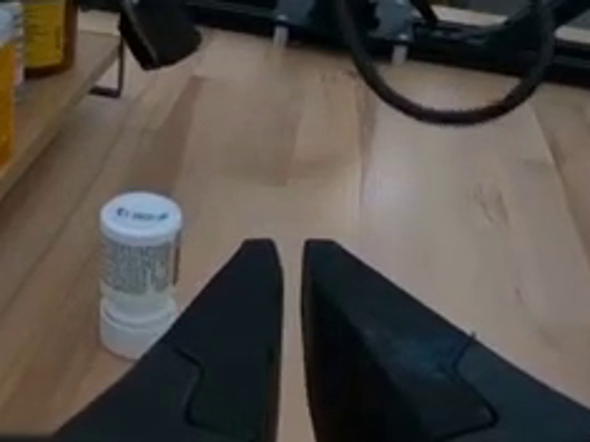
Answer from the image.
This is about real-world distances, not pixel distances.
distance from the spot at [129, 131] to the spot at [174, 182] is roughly 0.070 metres
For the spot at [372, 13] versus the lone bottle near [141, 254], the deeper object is the spot at [372, 13].
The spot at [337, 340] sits 0.087 metres from the camera.
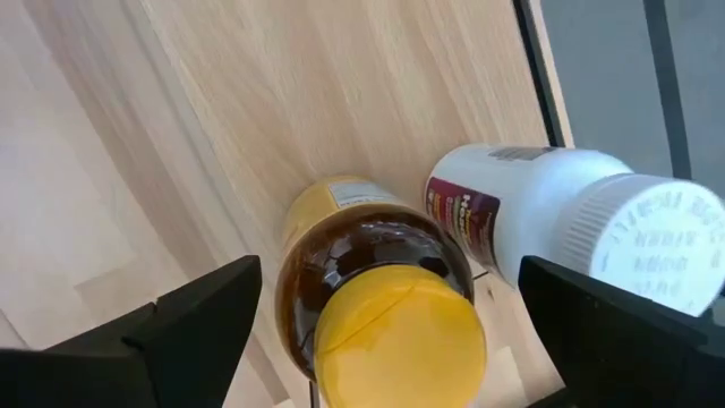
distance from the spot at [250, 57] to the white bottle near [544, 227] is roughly 0.170 metres
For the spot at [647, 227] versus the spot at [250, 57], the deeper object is the spot at [250, 57].
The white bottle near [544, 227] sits 0.131 metres from the camera.
